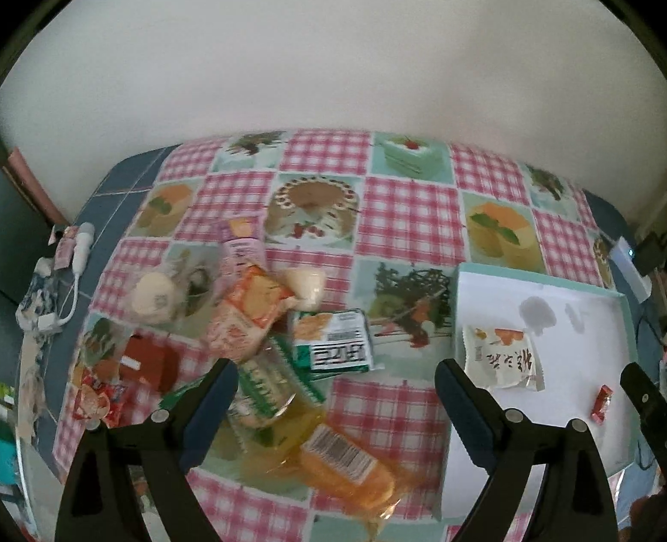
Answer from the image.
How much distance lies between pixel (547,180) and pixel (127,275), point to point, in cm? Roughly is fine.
65
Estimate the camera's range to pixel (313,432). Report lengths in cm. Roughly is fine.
16
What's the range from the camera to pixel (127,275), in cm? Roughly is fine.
28
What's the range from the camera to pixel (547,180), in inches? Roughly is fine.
12
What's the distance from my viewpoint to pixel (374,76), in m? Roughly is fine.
0.31
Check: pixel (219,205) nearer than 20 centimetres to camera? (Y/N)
N
